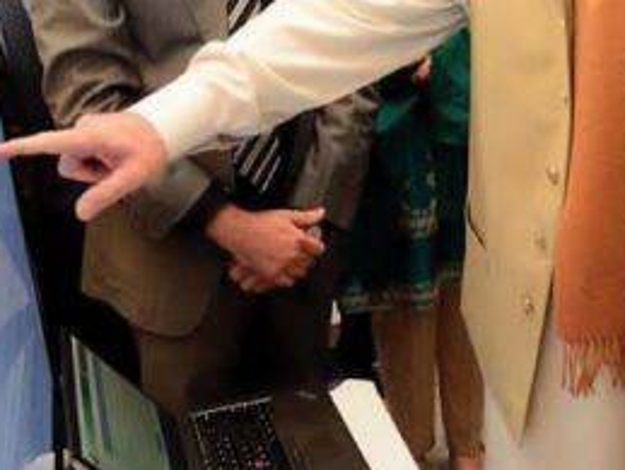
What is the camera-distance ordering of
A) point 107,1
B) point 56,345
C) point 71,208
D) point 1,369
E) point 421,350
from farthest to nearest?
point 421,350 → point 71,208 → point 107,1 → point 56,345 → point 1,369

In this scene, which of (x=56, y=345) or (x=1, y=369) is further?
(x=56, y=345)

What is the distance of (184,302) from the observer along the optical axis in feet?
4.90

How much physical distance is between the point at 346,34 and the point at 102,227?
1.80ft

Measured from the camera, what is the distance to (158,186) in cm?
140

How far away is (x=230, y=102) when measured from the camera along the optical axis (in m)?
1.11

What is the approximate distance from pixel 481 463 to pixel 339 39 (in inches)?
45.2

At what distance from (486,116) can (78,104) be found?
1.83ft

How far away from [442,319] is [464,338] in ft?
0.19

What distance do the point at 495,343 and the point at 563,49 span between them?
15.2 inches

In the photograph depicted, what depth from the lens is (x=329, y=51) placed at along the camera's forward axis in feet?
3.78

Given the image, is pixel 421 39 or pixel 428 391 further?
pixel 428 391

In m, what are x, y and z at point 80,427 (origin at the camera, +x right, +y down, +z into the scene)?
(-0.21, 0.17, 0.96)

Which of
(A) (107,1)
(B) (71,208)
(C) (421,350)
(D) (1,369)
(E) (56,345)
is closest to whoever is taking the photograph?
(D) (1,369)

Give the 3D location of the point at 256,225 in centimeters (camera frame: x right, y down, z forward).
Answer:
(-7, -2, 141)

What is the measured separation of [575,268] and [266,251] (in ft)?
1.65

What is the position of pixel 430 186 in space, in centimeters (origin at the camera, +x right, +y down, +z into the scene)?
(22, -9, 186)

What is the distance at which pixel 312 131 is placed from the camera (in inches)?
59.3

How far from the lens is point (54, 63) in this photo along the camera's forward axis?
4.44ft

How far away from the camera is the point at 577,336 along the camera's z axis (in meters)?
1.08

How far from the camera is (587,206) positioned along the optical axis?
3.35 feet

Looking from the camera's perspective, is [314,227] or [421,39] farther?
[314,227]

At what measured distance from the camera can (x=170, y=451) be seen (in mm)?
1086
